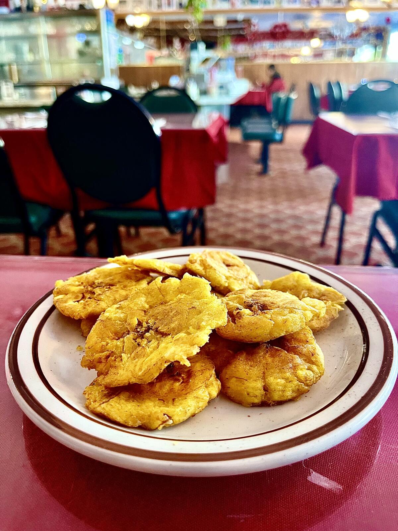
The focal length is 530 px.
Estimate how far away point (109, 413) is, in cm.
133.8
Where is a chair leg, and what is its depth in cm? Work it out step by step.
Position in the image: (328, 216)
Edges: (321, 246), (335, 185)
Size in the image = √((335 − 321)² + (246 − 185)²) = 63 px
True size ≈ 35.5 cm
Distance from the camera = focal length × true size ÷ size in the image = 530 × 35.5 ÷ 63 = 298.7 cm
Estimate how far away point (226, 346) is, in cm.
141.7
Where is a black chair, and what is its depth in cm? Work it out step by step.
Position in the image: (112, 166)
Edges: (71, 87), (182, 244)
Size in the image = √((182 − 71)² + (244 − 87)²) = 192 px
True size ≈ 79.1 cm
Distance from the camera = focal length × true size ÷ size in the image = 530 × 79.1 ÷ 192 = 218.3 cm
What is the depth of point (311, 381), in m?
1.375
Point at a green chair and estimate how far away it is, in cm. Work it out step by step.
Position in the image: (270, 126)
Edges: (262, 172), (293, 92)
Size in the image = √((293 − 262)² + (172 − 92)²) = 86 px
True size ≈ 75.6 cm
Distance from the camera = focal length × true size ÷ size in the image = 530 × 75.6 ÷ 86 = 465.9 cm
